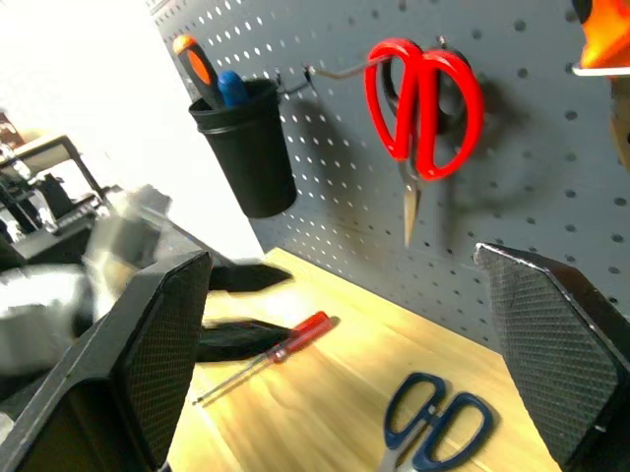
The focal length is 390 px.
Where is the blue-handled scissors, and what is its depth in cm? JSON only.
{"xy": [397, 442], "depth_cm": 32.5}
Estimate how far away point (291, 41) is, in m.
0.352
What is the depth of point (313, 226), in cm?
55.6
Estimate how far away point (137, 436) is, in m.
0.064
